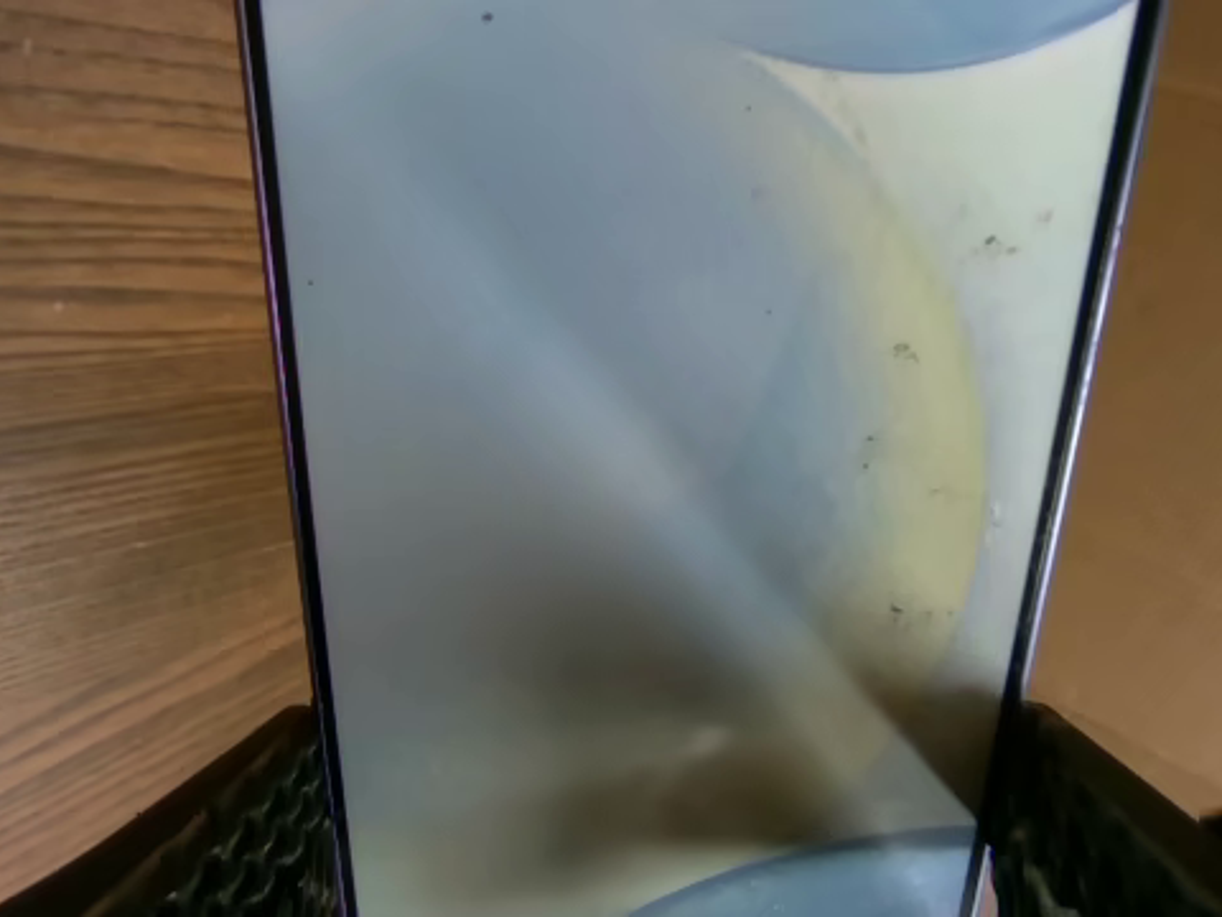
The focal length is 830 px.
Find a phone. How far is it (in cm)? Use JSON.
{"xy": [658, 459], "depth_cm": 8.0}
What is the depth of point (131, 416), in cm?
21.9
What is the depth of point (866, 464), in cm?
8.0
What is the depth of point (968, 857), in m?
0.09
